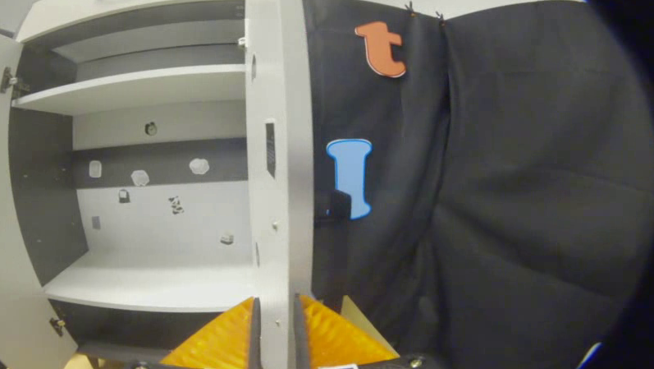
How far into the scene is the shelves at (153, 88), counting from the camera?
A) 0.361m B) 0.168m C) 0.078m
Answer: A
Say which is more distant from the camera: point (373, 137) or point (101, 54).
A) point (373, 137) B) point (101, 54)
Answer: A
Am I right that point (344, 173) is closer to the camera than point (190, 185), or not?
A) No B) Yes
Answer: A
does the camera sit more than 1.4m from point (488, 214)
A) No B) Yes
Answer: A
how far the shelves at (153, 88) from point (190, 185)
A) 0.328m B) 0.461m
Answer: A
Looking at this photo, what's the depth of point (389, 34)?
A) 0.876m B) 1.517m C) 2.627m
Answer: A
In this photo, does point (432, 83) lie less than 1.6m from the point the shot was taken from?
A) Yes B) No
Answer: A
